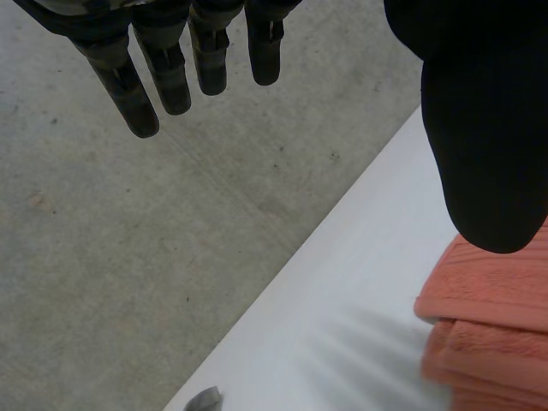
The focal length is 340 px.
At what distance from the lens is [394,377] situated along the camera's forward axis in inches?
10.03

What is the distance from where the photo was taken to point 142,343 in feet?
1.96

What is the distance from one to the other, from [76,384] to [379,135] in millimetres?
772

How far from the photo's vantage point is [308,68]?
2.412 feet

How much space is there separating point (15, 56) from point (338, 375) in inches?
27.77

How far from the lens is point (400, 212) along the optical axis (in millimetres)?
451

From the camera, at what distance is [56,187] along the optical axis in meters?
0.58

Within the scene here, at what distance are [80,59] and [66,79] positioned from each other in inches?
1.75

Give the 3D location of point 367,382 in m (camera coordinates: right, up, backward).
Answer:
(0.076, -0.141, -0.271)

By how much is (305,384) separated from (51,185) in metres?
0.53

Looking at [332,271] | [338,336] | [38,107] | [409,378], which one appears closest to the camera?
[409,378]

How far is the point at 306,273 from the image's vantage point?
0.55m

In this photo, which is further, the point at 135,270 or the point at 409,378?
the point at 135,270

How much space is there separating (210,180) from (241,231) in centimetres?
11.8

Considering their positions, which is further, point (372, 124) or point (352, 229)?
point (372, 124)

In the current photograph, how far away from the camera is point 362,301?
0.36 metres

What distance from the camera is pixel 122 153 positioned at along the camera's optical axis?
612 millimetres

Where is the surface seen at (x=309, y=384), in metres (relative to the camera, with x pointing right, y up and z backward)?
(0.034, -0.171, -0.326)

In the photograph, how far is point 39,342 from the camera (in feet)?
1.81

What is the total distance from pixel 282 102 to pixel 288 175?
0.16 metres

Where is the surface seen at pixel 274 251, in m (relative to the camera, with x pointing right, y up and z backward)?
(-0.001, -0.087, -0.681)

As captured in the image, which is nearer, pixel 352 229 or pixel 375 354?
pixel 375 354

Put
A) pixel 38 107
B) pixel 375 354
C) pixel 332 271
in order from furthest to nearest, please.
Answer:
pixel 38 107
pixel 332 271
pixel 375 354
